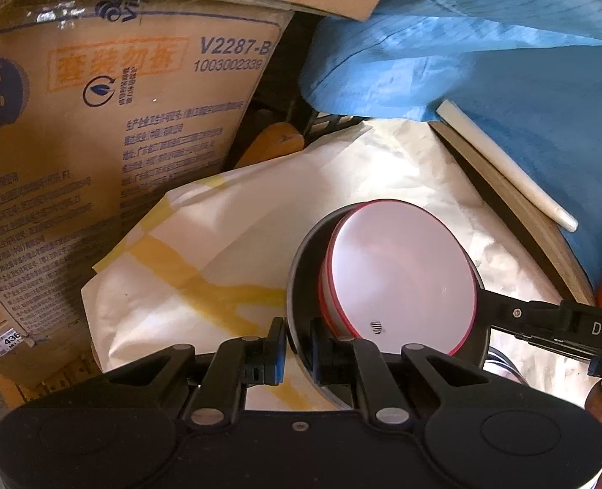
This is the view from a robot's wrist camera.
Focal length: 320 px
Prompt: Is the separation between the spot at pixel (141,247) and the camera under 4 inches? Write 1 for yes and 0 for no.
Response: 0

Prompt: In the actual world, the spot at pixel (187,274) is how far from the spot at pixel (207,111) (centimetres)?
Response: around 9.6 centimetres

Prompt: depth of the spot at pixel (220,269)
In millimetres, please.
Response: around 174 millimetres

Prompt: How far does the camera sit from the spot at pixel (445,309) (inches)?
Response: around 5.9 inches

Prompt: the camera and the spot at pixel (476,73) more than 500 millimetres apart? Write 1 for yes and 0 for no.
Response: 0

